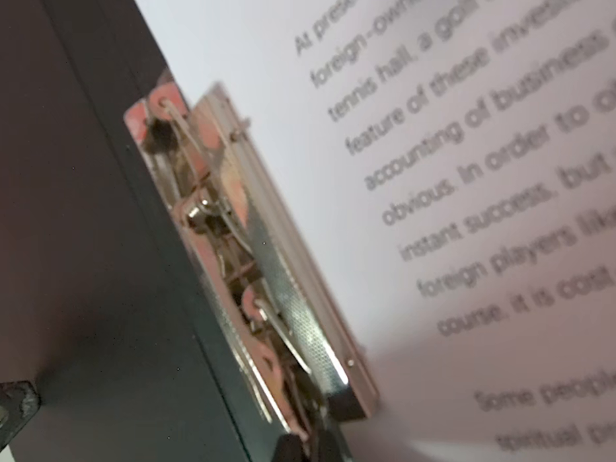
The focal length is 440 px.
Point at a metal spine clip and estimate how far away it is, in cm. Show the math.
Location: (283, 328)
Edges: (162, 84), (325, 412)
Apparent span = √((325 − 162)² + (412 − 84)²) = 366 px
Actual span ≈ 8.4 cm
Distance from the camera = focal length × actual span ÷ apparent span = 440 × 8.4 ÷ 366 = 10.1 cm
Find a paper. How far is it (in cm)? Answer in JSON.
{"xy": [579, 45], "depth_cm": 6.0}
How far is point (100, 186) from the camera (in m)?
0.140
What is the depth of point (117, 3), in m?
0.115
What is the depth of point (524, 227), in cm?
6.9
